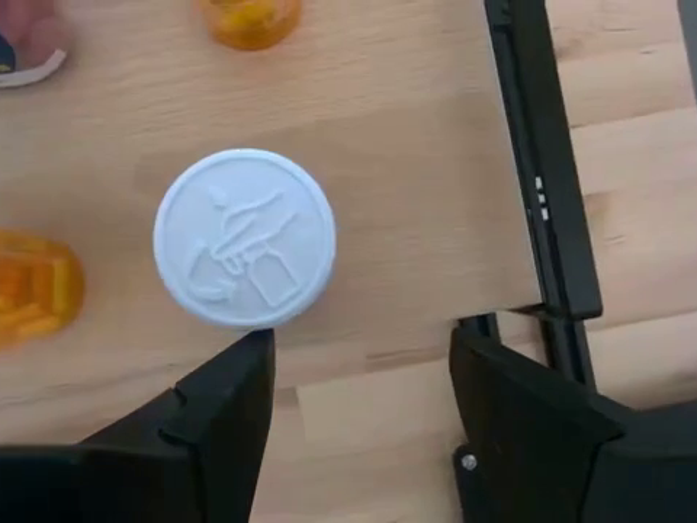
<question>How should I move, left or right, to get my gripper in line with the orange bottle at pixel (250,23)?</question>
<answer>left</answer>
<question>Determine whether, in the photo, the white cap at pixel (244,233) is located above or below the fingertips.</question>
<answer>above</answer>
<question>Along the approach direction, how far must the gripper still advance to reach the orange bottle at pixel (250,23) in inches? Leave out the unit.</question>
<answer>3.7</answer>
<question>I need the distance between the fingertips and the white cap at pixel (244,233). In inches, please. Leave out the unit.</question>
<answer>1.5</answer>
